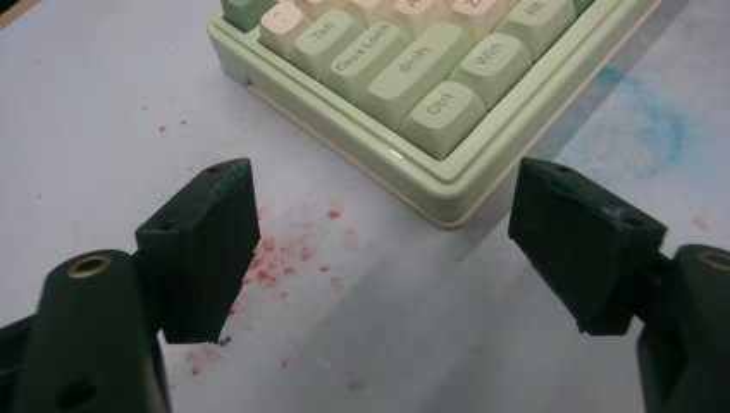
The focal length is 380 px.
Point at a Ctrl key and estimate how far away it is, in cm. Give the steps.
Location: (441, 119)
Edge pixels: (417, 145), (470, 92)
Span in pixels = √((470 - 417)² + (145 - 92)²) = 75 px
Real span ≈ 2.2 cm
Distance from the camera = focal length · real span / span in pixels = 380 · 2.2 / 75 = 11.1 cm
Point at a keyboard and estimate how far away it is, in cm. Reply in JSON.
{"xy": [429, 85], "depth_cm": 11.9}
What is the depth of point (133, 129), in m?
0.192
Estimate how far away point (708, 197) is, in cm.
10.8
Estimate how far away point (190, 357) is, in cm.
12.7
